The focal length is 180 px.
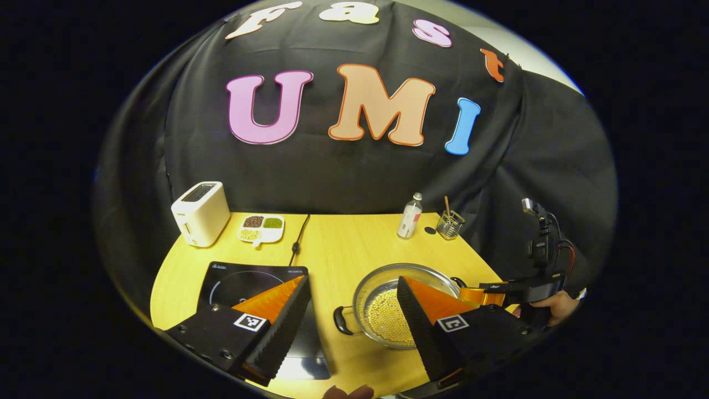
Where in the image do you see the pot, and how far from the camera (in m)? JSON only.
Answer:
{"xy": [382, 305], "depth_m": 0.325}

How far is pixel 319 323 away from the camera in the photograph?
29.1cm

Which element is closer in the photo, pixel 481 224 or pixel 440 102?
pixel 440 102

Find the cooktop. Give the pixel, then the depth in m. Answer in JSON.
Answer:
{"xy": [238, 280], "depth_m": 0.309}

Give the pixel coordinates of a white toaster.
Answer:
(200, 213)

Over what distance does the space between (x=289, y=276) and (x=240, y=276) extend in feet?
0.408

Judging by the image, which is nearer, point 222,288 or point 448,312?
point 448,312

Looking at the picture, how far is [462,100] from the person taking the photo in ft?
1.544

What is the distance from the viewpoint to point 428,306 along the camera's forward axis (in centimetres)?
9.0

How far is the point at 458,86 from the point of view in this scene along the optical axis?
43.8cm

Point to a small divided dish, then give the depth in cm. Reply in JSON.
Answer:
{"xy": [261, 228], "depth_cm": 54.0}

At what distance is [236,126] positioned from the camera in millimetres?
420

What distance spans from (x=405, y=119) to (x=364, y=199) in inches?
14.48

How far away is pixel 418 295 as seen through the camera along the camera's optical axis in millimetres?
107

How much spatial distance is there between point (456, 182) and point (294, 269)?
0.748 m

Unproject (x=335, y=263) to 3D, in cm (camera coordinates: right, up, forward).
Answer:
(-5.3, -19.4, 47.3)

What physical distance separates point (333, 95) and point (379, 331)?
2.235ft

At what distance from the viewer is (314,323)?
0.261 meters

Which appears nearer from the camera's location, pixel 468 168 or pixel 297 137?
pixel 297 137

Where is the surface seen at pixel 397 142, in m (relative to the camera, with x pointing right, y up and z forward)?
(0.144, 0.232, 0.551)

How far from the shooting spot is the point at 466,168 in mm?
667
